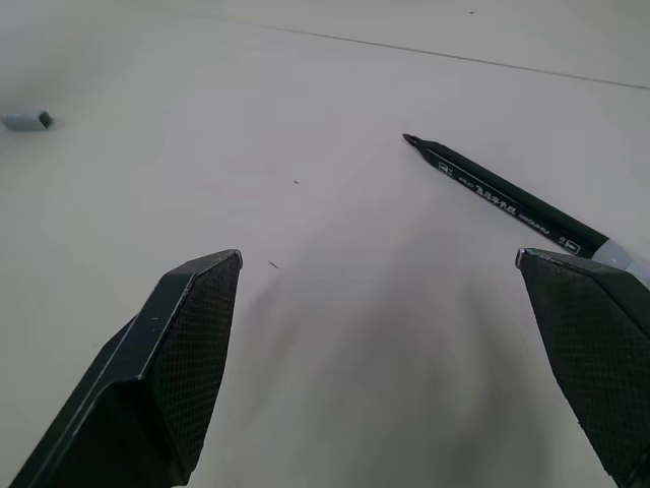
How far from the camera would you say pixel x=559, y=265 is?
8.4 cm
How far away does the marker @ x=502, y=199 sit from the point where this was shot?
17.1 cm
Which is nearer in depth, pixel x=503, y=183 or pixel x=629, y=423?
Pixel x=629, y=423
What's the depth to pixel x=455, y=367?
13.3 cm
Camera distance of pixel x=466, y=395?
12.7 cm
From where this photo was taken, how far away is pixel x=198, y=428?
7.2 cm
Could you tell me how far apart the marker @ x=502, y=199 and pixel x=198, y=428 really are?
15.1 cm
